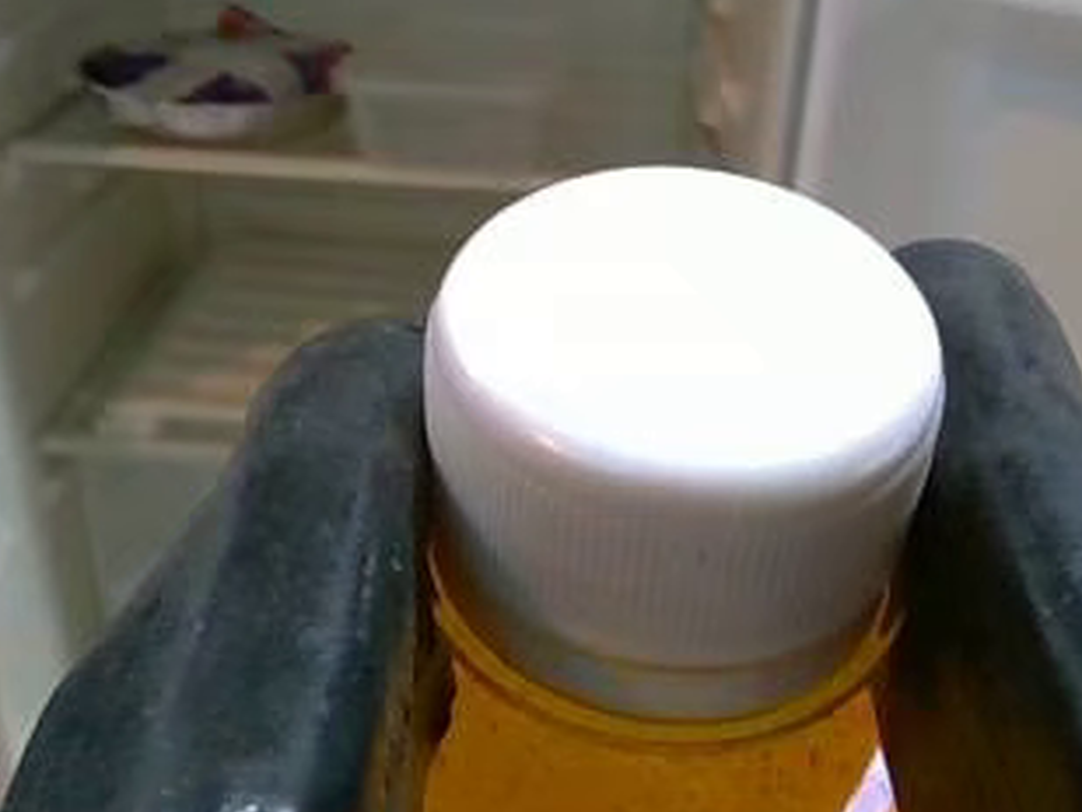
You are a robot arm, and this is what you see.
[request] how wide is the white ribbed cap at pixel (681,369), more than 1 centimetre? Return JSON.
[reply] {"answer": true}
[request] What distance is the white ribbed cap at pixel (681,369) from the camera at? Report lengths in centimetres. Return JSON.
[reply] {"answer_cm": 7.4}
